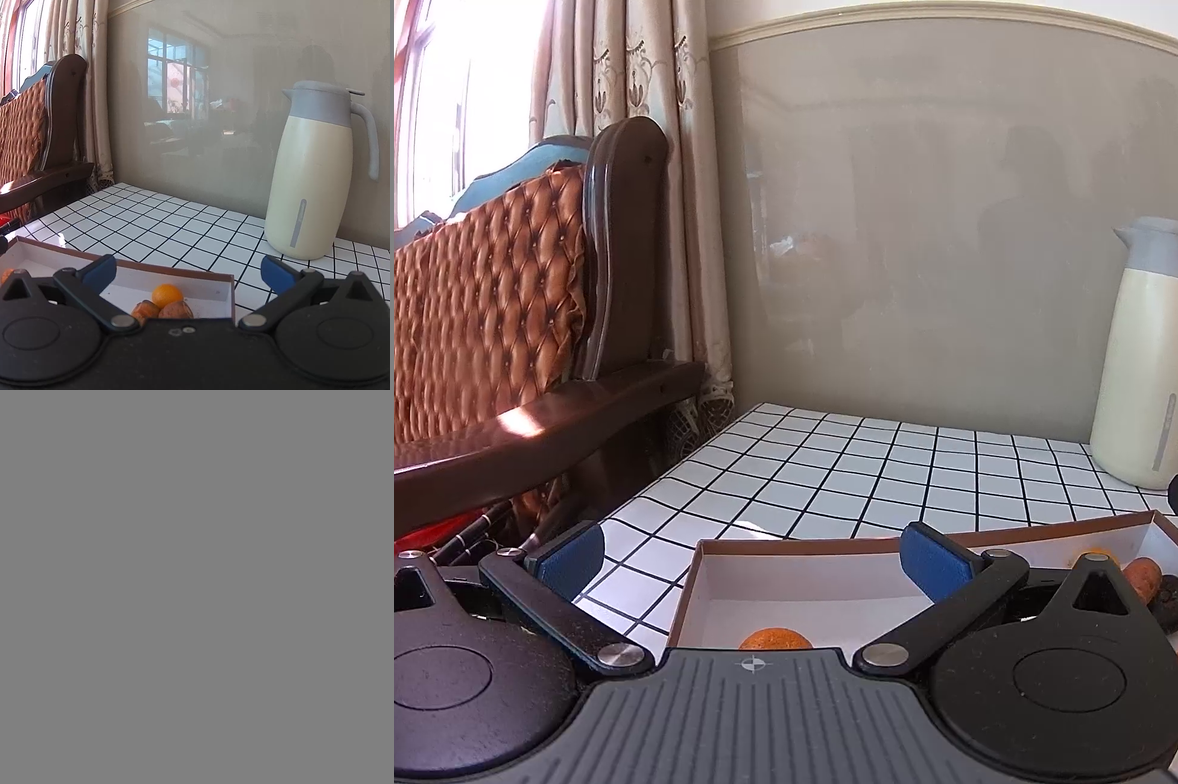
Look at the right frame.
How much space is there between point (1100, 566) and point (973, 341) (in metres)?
0.486

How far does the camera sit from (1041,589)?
81mm

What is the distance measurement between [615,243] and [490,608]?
486 mm

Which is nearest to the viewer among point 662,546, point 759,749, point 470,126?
point 759,749

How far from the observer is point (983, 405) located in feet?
1.766

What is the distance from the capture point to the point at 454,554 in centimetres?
39.6

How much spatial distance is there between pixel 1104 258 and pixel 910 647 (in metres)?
0.560

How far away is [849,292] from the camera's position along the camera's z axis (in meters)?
0.570

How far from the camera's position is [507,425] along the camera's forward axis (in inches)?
14.16

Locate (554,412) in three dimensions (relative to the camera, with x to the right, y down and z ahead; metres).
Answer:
(-0.221, 0.018, 0.392)

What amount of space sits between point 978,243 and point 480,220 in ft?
2.347

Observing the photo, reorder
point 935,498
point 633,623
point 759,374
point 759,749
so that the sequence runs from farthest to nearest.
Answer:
point 759,374, point 935,498, point 633,623, point 759,749

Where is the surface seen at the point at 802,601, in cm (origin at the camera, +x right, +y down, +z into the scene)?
(1.1, 12.5, 25.1)

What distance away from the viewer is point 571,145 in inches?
21.21

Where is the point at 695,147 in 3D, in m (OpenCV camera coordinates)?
(-0.116, -0.330, 0.535)

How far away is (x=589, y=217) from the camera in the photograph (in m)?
0.474

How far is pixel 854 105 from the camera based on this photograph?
0.495m

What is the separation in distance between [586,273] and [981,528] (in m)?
0.494

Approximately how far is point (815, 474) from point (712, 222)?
36.6 centimetres

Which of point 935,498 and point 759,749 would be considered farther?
point 935,498

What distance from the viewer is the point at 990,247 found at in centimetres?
48.8

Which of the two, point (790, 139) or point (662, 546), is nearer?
point (662, 546)
